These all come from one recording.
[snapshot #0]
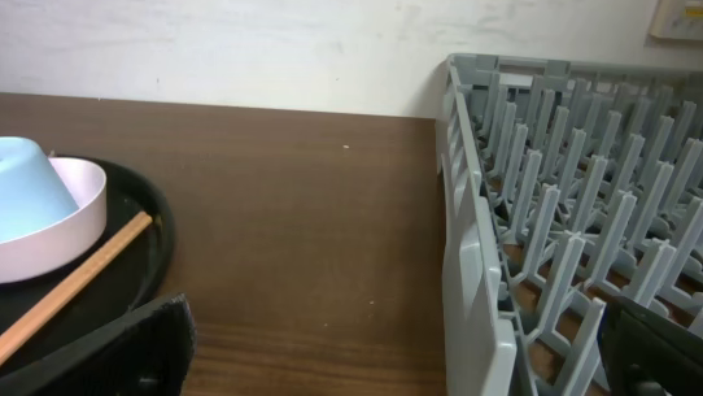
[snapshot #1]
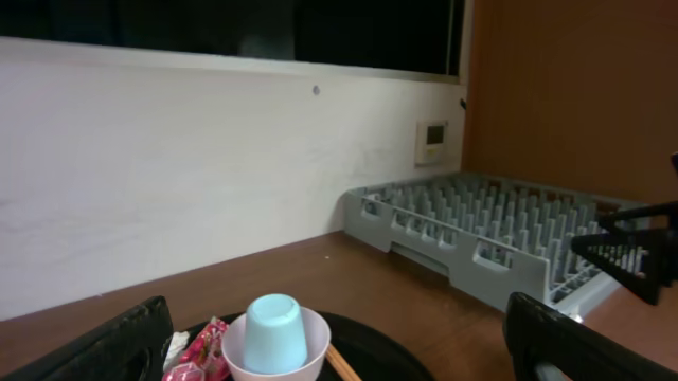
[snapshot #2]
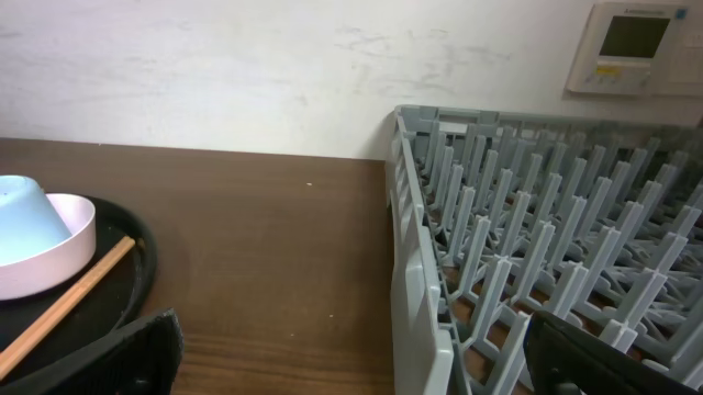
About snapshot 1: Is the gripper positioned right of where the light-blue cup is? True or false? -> True
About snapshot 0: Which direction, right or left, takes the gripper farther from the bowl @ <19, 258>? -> Right
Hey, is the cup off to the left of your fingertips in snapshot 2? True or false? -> True
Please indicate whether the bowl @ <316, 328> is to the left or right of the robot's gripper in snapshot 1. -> Left
